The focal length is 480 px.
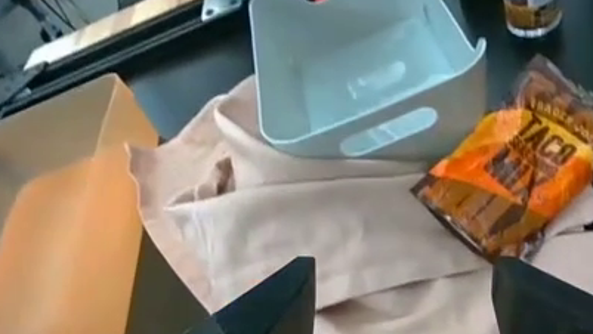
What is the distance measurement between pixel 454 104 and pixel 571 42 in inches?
5.81

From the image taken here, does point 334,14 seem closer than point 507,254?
No

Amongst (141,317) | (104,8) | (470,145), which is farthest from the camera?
(104,8)

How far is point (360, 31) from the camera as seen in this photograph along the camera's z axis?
1.418ft

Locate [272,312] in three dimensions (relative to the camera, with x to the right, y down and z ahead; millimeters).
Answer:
(-4, 23, 76)

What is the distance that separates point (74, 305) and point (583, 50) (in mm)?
384

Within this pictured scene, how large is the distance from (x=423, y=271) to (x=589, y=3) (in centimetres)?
26.4

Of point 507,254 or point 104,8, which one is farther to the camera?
point 104,8

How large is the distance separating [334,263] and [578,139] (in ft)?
0.520

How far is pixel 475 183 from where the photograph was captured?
25.4 centimetres

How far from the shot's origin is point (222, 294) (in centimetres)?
27.6

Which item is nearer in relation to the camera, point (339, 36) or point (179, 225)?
point (179, 225)

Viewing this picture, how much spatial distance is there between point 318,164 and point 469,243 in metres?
0.096

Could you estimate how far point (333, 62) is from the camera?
43.6 cm

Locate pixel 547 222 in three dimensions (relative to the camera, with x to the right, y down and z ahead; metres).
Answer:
(0.137, 0.030, 0.245)

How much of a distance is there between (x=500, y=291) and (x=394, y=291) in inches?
6.26

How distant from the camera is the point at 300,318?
87 millimetres

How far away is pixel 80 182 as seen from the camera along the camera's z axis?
49.4 centimetres

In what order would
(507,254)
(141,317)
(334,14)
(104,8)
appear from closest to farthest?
1. (507,254)
2. (141,317)
3. (334,14)
4. (104,8)

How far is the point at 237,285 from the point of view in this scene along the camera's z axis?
274 millimetres

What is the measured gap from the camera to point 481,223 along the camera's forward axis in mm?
245

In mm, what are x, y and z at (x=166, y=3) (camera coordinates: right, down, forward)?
(-175, -224, 699)

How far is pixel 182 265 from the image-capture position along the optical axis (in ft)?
1.170
